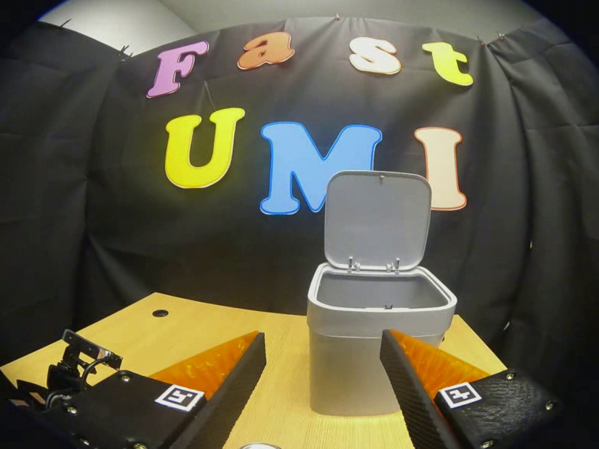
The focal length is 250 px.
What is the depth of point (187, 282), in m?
0.706
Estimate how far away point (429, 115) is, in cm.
63.2
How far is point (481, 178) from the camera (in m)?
0.648
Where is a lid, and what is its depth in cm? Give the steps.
Pixel: (378, 219)
Edges: (324, 219), (429, 222)
Apparent span = √((429 - 324)² + (222 - 219)²) = 105 px
Actual span ≈ 19.6 cm
Distance from the camera = focal length · actual span / apparent span = 250 · 19.6 / 105 = 46.7 cm
